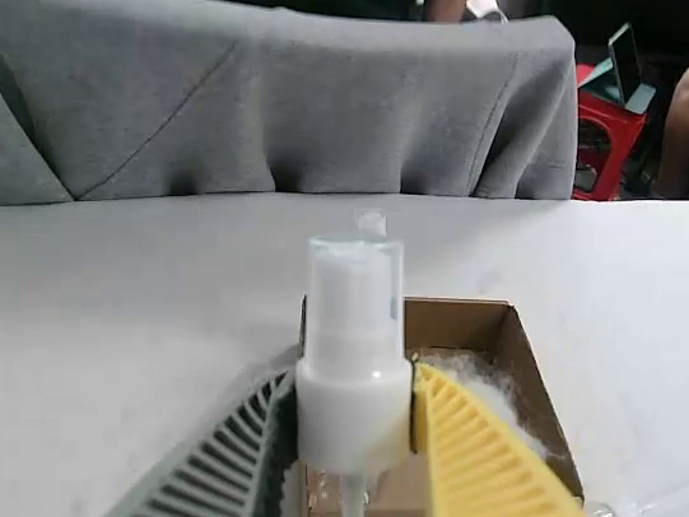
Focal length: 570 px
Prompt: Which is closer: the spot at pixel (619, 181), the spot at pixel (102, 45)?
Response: The spot at pixel (102, 45) is nearer.

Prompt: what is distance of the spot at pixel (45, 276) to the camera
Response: Around 43.9 cm.

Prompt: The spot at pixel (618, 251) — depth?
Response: Its depth is about 56.4 cm.

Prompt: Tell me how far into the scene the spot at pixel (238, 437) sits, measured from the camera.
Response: Depth: 9.9 cm.

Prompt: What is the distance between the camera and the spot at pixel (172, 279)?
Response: That's 45.8 cm.

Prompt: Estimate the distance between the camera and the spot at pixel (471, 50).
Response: It's roughly 48.0 cm from the lens.

